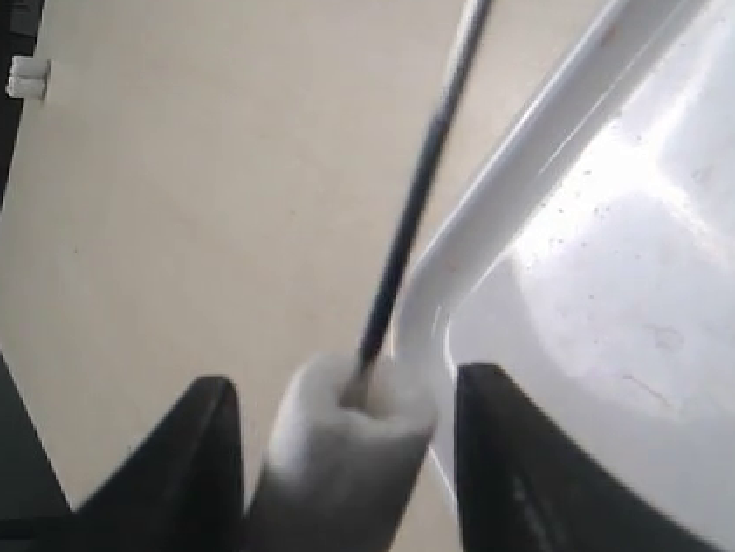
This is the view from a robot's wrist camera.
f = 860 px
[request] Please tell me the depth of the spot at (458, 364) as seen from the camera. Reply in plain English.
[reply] The camera is 26.9 centimetres from the spot at (458, 364).
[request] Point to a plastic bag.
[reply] This image doesn't seem to have a plastic bag in it.
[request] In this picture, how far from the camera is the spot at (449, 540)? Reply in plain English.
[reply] The depth is 26.9 centimetres.
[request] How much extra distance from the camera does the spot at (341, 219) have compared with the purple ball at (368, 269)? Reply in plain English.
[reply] I can't spot any purple ball.
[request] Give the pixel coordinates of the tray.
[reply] (620, 48)
